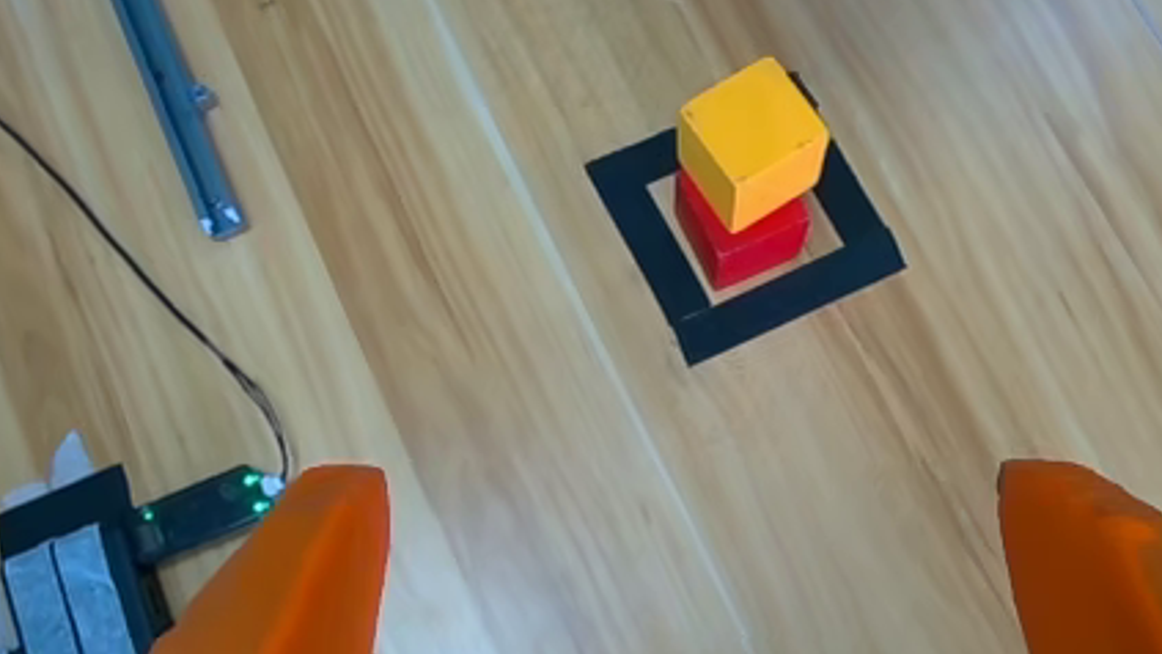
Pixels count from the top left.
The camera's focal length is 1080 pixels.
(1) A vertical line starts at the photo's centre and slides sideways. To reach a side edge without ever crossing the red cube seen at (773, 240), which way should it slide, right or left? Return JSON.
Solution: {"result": "left"}
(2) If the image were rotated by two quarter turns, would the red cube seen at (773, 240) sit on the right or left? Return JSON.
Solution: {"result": "left"}
